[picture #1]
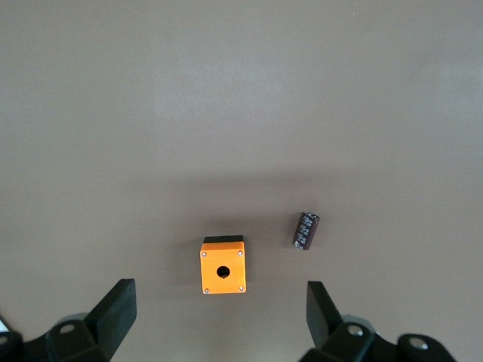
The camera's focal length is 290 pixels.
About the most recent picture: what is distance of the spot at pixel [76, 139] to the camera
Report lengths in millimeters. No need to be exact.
493 mm

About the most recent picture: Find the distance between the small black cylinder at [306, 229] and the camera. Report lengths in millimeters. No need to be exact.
507 mm

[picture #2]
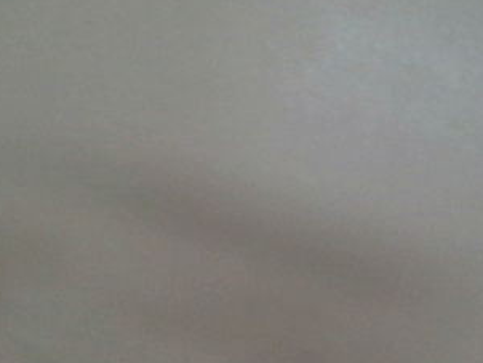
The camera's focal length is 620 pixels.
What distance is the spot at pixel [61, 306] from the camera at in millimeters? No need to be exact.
515 mm

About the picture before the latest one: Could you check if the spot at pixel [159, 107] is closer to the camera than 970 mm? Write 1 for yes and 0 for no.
1

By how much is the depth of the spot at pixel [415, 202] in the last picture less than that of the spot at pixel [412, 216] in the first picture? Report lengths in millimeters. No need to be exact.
74 mm

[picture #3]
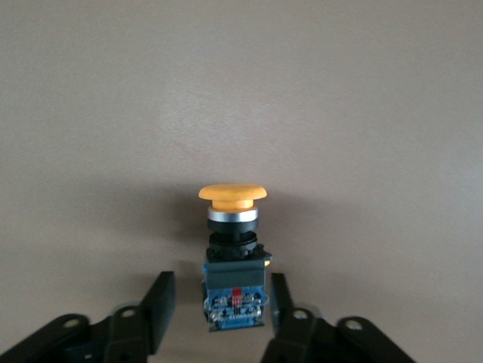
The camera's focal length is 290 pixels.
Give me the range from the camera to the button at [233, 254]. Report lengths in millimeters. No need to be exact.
163 mm

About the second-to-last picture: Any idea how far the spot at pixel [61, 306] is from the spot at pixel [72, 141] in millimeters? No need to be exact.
135 mm

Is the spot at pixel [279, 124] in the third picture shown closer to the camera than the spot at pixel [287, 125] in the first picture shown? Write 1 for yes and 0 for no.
1

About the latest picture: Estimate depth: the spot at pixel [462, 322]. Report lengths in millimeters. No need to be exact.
201 mm

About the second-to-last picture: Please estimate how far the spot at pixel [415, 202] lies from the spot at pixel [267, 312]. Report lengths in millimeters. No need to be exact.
144 mm

